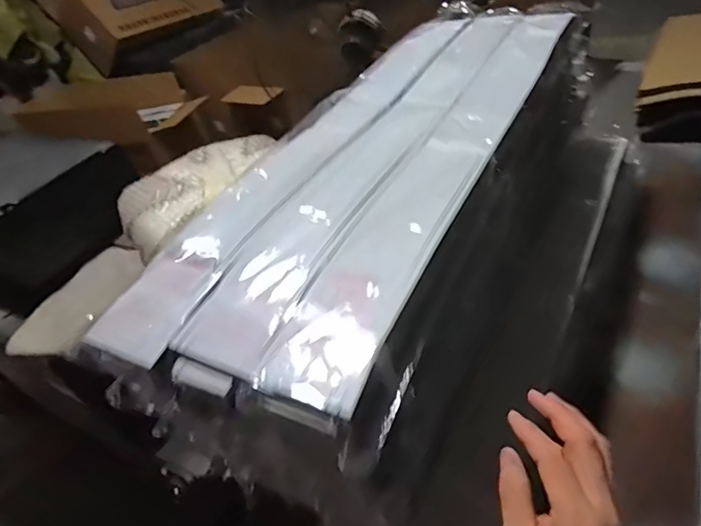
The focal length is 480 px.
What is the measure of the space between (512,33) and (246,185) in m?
0.635

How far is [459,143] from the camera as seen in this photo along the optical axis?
666 mm

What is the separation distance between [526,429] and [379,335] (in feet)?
0.482

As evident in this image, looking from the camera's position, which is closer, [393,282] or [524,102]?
[393,282]

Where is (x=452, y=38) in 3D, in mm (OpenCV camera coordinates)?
(214, -470, 986)

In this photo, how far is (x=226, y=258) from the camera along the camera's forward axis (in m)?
0.566

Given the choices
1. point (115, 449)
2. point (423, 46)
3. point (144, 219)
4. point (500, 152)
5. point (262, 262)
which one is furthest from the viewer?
point (115, 449)

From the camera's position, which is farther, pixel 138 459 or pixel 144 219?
pixel 138 459

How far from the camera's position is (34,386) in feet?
3.682

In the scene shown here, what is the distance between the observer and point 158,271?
56.0 centimetres

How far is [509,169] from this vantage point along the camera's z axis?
2.219ft

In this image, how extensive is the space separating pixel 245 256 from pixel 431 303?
217 mm

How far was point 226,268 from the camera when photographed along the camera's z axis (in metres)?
0.554

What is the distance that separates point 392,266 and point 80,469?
171.1cm

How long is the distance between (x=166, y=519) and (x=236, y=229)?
69.01 inches

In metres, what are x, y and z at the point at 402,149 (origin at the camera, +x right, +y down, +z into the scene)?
(0.075, -0.162, 0.682)

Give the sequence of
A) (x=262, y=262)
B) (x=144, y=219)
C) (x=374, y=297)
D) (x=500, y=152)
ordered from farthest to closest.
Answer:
(x=144, y=219), (x=500, y=152), (x=262, y=262), (x=374, y=297)

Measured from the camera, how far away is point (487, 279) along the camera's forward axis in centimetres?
62.0

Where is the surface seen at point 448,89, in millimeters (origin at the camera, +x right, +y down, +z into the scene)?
(169, -299, 814)

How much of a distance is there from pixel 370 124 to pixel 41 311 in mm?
746

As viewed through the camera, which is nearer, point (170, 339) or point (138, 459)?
point (170, 339)

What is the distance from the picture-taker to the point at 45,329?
3.202 feet

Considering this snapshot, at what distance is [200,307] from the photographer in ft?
1.701
